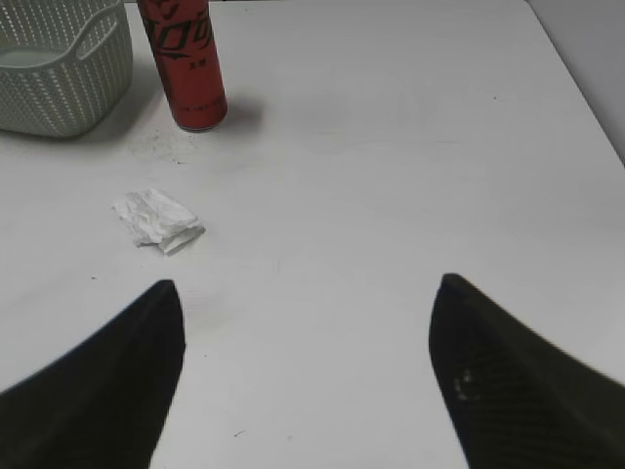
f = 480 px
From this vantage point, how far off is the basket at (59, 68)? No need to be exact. Somewhere near 0.38 m.
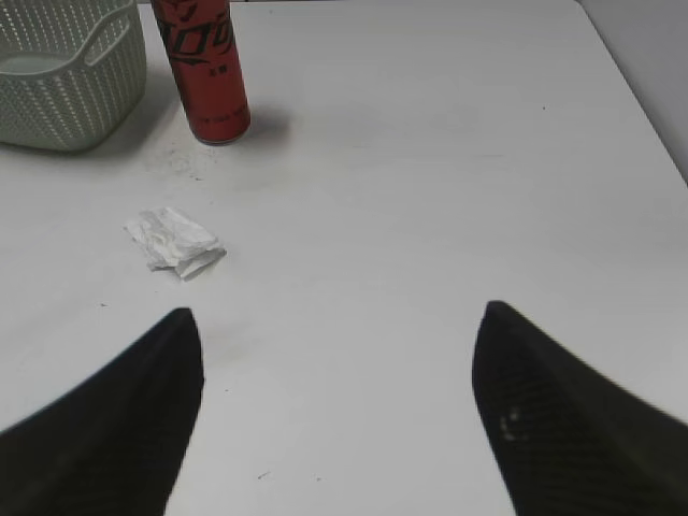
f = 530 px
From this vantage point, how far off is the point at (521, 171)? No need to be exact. Somewhere near 0.43 m.
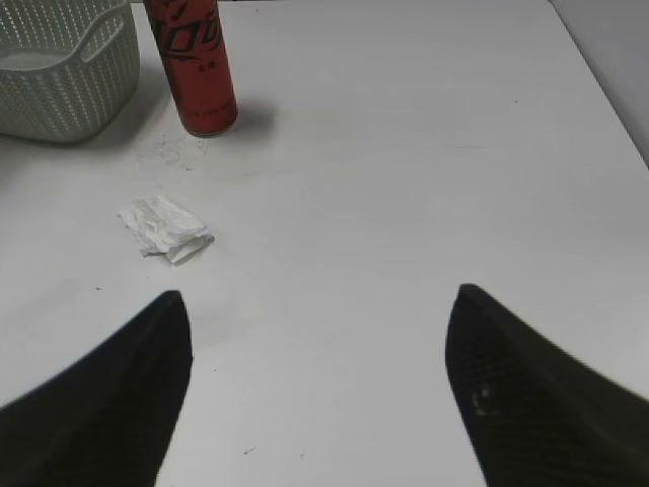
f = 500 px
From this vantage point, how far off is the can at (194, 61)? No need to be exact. Somewhere near 0.40 m.
